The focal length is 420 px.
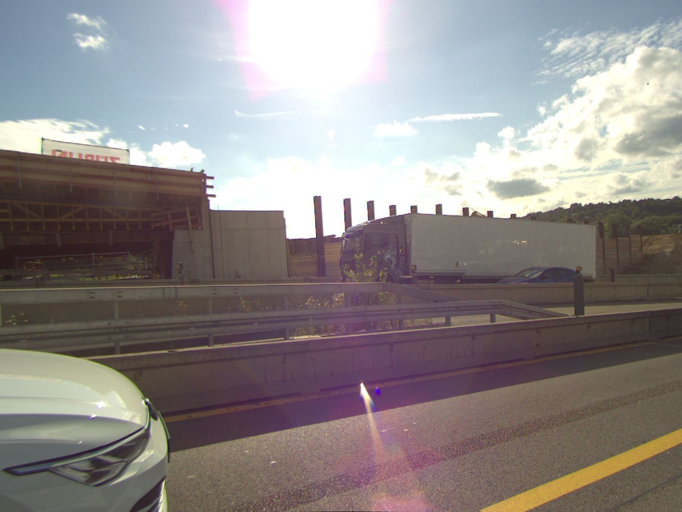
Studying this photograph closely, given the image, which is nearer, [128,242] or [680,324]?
[680,324]

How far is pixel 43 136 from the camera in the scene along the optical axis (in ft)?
62.3

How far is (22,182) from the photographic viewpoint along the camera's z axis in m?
18.9

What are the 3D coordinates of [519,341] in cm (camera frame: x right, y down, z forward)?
(296, 136, 687)

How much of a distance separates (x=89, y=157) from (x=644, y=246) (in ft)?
191

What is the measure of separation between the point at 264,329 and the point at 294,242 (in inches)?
985

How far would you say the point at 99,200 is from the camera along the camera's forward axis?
840 inches

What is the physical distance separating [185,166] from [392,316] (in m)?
17.6

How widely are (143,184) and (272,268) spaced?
8.35 m

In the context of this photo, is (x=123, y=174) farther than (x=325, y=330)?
Yes

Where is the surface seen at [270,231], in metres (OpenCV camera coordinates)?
(-4.26, -1.41, 25.66)

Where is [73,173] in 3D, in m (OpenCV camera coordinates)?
(-12.18, -3.62, 19.45)

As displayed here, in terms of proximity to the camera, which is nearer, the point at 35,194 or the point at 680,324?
the point at 680,324

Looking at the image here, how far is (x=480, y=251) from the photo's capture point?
22.7 m

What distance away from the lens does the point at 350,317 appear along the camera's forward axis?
7.83m

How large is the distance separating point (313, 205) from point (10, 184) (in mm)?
15080

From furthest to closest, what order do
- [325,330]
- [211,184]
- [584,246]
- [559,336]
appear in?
[584,246]
[211,184]
[325,330]
[559,336]

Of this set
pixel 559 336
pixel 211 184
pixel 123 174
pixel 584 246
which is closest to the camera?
pixel 559 336

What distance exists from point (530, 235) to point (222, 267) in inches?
703

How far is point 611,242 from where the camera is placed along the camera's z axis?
154ft

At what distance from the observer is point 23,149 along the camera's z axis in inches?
729

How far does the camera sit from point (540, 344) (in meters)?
7.04

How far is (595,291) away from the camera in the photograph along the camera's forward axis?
18.1 meters
